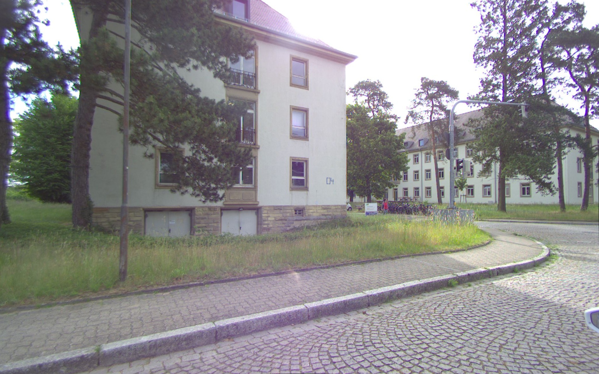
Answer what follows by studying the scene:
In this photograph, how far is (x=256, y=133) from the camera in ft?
65.5

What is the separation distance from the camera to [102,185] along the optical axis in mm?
15618

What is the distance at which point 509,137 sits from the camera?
29128 mm

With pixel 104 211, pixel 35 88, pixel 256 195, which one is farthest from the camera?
pixel 256 195

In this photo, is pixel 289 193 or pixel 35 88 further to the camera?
pixel 289 193

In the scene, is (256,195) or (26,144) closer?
(256,195)

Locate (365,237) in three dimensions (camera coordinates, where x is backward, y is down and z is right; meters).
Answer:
(-8.72, 1.32, 1.80)

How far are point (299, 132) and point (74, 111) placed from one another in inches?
626

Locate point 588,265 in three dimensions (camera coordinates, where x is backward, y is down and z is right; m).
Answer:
(-7.22, 1.72, 6.75)

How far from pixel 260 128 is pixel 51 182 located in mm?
34588

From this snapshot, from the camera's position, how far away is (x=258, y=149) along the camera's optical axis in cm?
1999

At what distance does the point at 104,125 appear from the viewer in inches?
618

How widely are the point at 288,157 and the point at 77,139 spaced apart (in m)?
12.1

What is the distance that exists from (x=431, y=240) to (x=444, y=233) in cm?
64

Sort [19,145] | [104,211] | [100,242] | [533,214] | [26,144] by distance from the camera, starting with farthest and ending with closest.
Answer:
[26,144] > [19,145] > [533,214] > [104,211] > [100,242]

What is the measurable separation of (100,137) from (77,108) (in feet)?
13.6

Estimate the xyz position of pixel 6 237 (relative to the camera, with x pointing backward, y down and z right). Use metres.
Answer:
(-8.85, 1.33, -8.52)

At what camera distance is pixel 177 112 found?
1007 centimetres

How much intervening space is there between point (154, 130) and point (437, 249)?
8004mm

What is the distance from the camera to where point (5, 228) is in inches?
383

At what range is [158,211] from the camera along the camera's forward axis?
17269 mm

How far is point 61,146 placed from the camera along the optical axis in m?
43.4

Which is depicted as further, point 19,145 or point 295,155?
point 19,145
